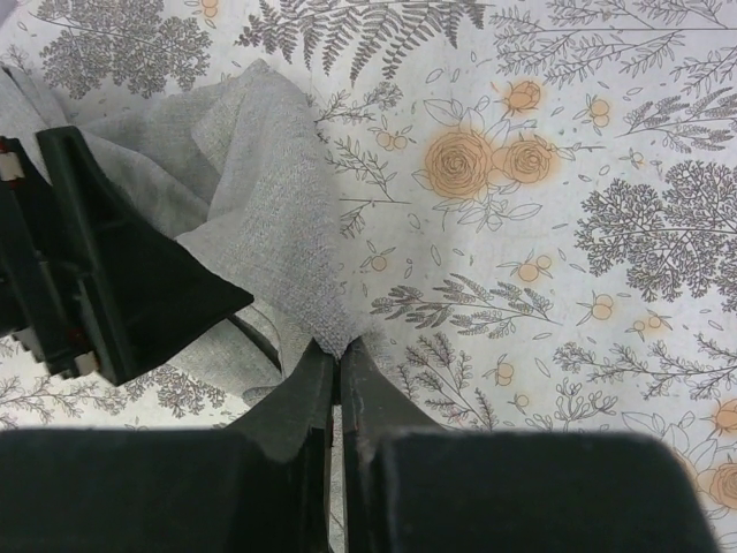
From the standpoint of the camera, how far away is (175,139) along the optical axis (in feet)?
0.985

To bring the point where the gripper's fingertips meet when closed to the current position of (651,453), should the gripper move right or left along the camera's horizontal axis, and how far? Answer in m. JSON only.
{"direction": "right", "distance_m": 0.028}

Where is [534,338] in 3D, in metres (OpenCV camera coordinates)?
(0.098, 0.037, 0.301)

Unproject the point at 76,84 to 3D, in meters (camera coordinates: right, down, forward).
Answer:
(-0.198, -0.130, 0.326)

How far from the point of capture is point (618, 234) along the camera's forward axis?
0.986 feet

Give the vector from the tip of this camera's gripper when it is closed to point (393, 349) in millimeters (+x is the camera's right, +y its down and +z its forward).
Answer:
(24, 25, 157)

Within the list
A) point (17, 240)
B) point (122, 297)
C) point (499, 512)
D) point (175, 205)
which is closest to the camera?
point (499, 512)

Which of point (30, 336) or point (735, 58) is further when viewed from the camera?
point (735, 58)

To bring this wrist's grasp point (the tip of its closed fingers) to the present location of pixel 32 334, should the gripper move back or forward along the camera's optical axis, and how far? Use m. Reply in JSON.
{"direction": "forward", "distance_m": 0.033}

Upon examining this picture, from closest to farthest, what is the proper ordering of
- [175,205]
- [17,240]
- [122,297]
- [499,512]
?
[499,512]
[17,240]
[122,297]
[175,205]

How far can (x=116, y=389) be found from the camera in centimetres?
31.5

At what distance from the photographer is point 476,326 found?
303 millimetres

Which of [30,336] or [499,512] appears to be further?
[30,336]

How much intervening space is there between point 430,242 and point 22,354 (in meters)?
0.281

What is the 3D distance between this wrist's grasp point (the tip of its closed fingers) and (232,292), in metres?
0.110

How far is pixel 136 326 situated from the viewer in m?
0.202

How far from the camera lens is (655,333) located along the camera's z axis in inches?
11.69

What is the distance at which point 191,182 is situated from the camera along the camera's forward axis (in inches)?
11.93

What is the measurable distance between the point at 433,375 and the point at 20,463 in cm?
28.4

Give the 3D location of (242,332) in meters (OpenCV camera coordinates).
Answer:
(-0.072, 0.032, 0.279)

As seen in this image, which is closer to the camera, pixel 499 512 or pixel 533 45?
pixel 499 512

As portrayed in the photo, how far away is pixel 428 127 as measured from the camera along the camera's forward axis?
0.310 m

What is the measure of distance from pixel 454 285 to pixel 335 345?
0.187m

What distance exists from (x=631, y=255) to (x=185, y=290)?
250 millimetres

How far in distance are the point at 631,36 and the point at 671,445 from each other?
0.792ft

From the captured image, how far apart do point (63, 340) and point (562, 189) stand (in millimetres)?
273

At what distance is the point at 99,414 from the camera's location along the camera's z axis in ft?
1.036
